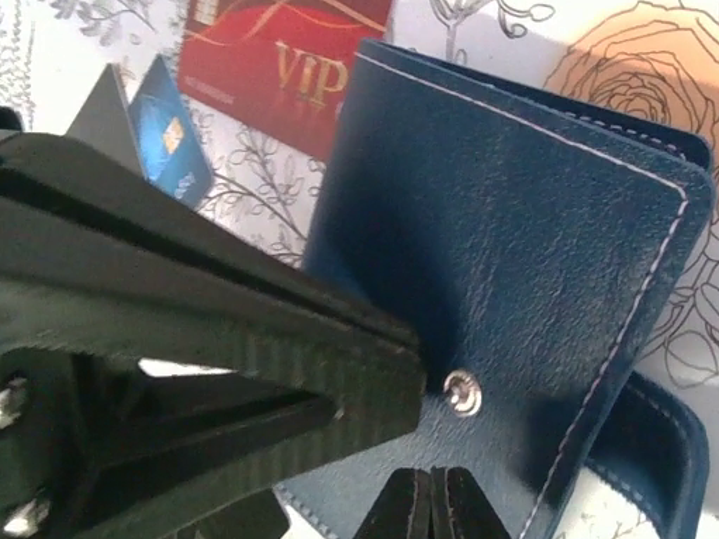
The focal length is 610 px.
1. Work out how far the point at [265, 504] is from the point at [113, 489]. (in cm) Answer in JSON.
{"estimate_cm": 8.3}
2. Compute the depth of the point at [376, 483] in camera coordinates. (in cm) Answer in JSON.
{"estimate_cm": 12.7}
3. Ranking the point at [123, 9] and the point at [421, 207] by distance from the camera, which comes out farther? Answer in JSON.
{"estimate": "point at [123, 9]"}
4. Depth to the point at [71, 289], please. (in cm) Answer in JSON.
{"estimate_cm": 8.4}
5. Does the point at [265, 504] fall at a range of less than 40 cm from the camera? Answer in JSON.
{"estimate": true}
6. Using depth, how far is the point at [71, 289] from the point at [421, 207], in cm? Answer in JSON.
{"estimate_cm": 6.1}
7. What's the as-the-crow-flies distance from the point at [376, 483] to the point at [123, 9], in cm? Answer in JSON.
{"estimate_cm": 19.1}
